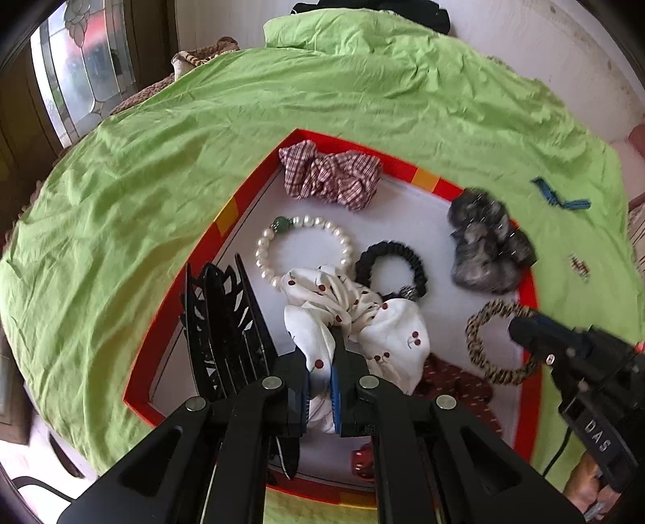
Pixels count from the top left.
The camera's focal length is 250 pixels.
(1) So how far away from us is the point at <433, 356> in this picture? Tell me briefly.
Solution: It's roughly 0.133 m from the lens.
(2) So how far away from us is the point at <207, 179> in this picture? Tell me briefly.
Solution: It's roughly 0.204 m from the lens.
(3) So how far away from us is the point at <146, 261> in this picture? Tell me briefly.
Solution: It's roughly 0.148 m from the lens.
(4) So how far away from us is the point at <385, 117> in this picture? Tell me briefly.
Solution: It's roughly 0.321 m from the lens.
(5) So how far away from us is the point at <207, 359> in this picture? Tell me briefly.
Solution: It's roughly 0.100 m from the lens.
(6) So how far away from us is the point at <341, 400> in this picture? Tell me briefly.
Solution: It's roughly 0.073 m from the lens.
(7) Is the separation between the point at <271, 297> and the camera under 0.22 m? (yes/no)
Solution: Yes.
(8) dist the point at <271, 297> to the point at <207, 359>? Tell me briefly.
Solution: About 0.063 m, straight-line.
